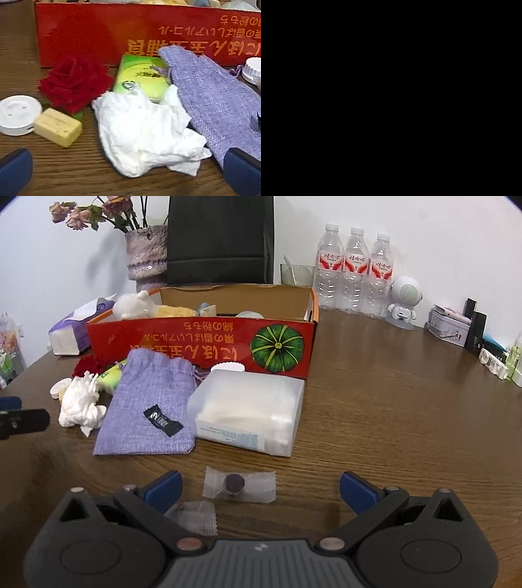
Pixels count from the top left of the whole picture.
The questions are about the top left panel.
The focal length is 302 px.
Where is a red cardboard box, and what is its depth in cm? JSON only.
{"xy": [170, 35], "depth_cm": 29.6}
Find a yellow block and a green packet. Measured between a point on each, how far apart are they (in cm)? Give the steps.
Yellow block: pixel (58, 127), depth ≈ 21.6 cm
Green packet: pixel (142, 78), depth ≈ 26.1 cm
Offset in the image plane ≈ 7.3 cm
Depth offset = 26.1 - 21.6 = 4.5 cm
Total distance = sqrt(offset in the image plane^2 + depth offset^2) = sqrt(7.3^2 + 4.5^2) = 8.6 cm
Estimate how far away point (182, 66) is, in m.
0.264
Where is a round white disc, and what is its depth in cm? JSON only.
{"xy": [16, 114], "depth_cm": 22.7}
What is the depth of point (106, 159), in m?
0.210
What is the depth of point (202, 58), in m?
0.305
